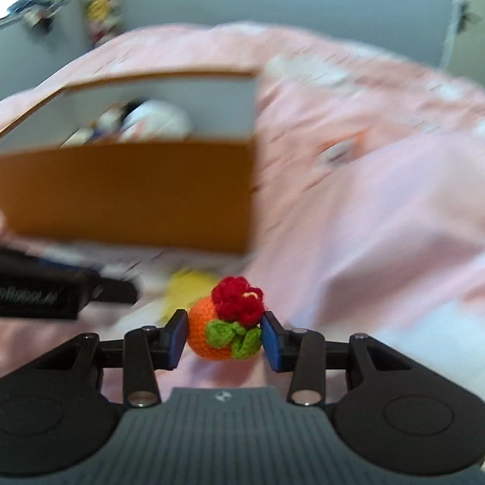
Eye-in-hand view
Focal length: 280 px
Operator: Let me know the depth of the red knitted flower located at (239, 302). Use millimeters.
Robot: 137
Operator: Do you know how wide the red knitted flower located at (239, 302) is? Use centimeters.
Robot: 2.9
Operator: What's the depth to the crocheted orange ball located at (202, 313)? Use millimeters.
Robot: 141
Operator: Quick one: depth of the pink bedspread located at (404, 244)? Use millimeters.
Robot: 129
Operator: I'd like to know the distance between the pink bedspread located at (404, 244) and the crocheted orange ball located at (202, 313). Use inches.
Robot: 4.5
